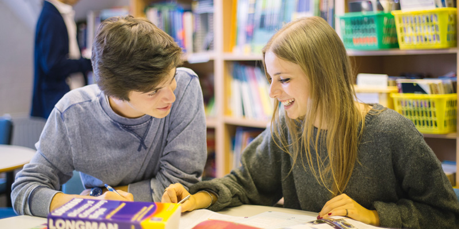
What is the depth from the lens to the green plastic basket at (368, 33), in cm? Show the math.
Opposite edges: (340, 30), (396, 30)
Physical size across the view ≈ 23.9 cm
Size in the image = 396 - 340 = 56 px
Focal length ≈ 410 px
Depth = focal length × physical size / size in the image = 410 × 23.9 / 56 = 175.0 cm
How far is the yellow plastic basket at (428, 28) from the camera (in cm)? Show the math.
Opposite edges: (396, 31), (456, 27)
Physical size across the view ≈ 23.4 cm
Size in the image = √((456 - 396)² + (31 - 27)²) = 60 px
Depth = focal length × physical size / size in the image = 410 × 23.4 / 60 = 159.9 cm
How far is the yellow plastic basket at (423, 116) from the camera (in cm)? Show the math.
Opposite edges: (394, 109), (457, 110)
Physical size across the view ≈ 24.9 cm
Size in the image = √((457 - 394)² + (110 - 109)²) = 63 px
Depth = focal length × physical size / size in the image = 410 × 24.9 / 63 = 162.0 cm
